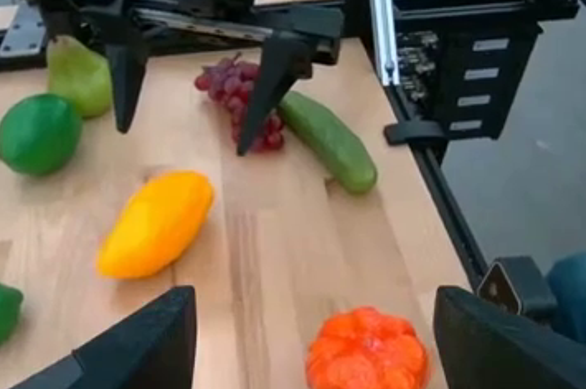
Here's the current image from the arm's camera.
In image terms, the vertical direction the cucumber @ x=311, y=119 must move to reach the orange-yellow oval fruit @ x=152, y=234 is down.
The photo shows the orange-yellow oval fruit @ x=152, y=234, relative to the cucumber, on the left.
